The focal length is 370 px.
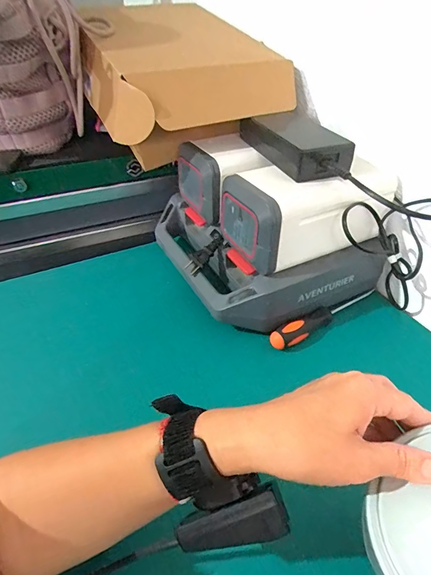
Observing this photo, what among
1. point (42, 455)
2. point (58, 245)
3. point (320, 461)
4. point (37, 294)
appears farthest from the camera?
point (58, 245)

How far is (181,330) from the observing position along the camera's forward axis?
24.55 inches

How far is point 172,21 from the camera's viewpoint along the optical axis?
660 millimetres

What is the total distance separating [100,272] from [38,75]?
29.2 centimetres

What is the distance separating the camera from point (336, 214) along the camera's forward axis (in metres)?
0.424

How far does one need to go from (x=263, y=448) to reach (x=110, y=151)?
51.7 cm

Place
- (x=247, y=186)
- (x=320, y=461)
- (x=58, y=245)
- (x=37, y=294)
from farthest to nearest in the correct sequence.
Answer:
(x=58, y=245) > (x=37, y=294) > (x=247, y=186) > (x=320, y=461)

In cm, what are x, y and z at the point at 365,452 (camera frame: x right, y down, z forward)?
(8.8, 9.7, 21.6)

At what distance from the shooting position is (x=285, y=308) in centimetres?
44.1

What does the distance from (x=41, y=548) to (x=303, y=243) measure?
0.357m

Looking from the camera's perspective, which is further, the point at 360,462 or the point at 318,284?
the point at 318,284

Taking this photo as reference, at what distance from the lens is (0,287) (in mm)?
531

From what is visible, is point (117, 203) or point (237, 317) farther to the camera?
point (117, 203)

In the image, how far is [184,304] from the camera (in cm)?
60.0

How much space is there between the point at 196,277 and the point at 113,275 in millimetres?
157

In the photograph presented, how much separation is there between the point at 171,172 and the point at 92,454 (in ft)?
1.693

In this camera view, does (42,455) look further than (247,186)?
No

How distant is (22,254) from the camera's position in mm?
627

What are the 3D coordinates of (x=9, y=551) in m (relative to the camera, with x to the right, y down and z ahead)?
(-0.132, 0.168, 0.235)

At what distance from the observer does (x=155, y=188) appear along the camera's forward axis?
0.666m

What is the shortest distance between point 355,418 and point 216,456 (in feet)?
0.281

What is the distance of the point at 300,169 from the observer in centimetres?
40.9

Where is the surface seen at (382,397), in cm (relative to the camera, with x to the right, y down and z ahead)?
(10.4, 6.9, 23.0)
